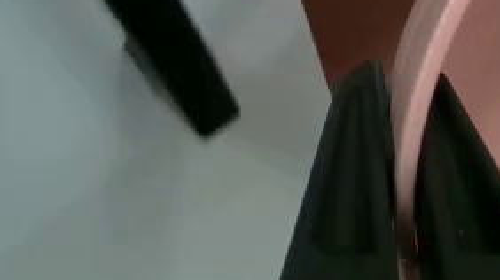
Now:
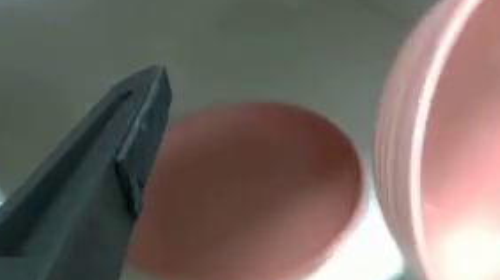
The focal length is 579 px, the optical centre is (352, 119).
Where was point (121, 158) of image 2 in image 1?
on the gripper
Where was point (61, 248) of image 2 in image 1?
on the gripper
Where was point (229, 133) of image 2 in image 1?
out of view
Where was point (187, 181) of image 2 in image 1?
out of view
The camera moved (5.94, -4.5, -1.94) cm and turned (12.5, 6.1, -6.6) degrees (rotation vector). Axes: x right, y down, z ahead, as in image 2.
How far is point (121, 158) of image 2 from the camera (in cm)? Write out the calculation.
Same point in image 1: it moves with the camera, so can't triangulate
Depth by eye ≈ 9.9 cm
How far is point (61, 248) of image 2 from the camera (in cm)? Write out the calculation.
Same point in image 1: it moves with the camera, so can't triangulate
Depth by eye ≈ 8.0 cm
